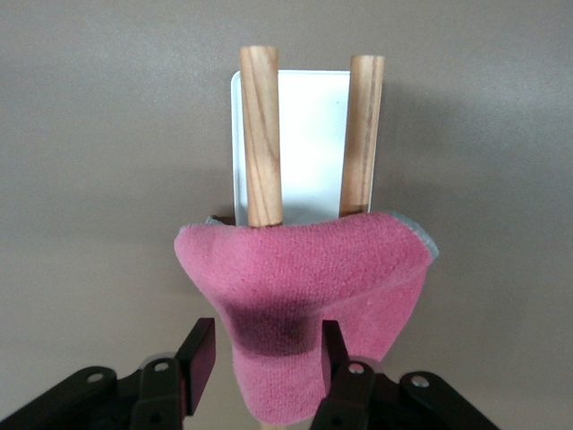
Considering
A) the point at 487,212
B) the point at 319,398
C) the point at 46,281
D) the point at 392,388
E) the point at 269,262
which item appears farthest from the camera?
the point at 46,281

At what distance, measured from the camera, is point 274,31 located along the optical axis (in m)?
0.24

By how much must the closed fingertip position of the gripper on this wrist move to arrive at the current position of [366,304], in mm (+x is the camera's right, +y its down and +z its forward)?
(53, -16, 26)

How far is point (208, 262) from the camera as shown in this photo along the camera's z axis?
16.2cm

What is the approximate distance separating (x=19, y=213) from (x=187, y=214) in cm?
14.4

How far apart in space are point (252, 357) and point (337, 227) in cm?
7.2

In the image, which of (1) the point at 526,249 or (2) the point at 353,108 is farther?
(1) the point at 526,249

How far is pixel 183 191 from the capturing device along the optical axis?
0.28 m

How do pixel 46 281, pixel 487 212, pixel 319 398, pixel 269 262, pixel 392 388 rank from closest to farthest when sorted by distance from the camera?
1. pixel 392 388
2. pixel 269 262
3. pixel 319 398
4. pixel 487 212
5. pixel 46 281

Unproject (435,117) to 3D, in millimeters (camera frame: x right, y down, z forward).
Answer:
(109, -75, 257)

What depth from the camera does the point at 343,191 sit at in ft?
0.57

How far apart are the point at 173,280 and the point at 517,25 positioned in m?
0.33

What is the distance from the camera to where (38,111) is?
10.34 inches

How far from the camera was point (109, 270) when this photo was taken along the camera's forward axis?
30.6 centimetres

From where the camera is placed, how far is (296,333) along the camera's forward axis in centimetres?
15.5

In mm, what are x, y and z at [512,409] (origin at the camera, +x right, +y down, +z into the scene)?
(224, 192, 346)

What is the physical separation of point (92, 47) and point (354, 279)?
24.6 cm

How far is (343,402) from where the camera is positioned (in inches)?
3.71

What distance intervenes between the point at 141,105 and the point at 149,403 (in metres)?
0.23

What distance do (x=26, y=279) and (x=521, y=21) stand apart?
44.6cm

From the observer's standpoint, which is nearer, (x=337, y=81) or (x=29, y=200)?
(x=337, y=81)

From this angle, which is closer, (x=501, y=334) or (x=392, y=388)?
(x=392, y=388)

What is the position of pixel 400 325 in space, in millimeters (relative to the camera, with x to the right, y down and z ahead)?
(69, 66, 214)

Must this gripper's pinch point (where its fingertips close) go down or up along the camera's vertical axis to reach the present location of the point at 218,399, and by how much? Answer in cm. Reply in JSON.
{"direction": "down", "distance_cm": 12.3}

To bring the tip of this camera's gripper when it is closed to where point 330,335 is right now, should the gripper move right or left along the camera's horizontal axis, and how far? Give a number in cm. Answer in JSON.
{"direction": "right", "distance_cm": 2.7}

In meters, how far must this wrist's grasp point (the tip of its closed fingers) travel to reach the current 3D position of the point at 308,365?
0.02

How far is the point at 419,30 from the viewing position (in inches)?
9.37
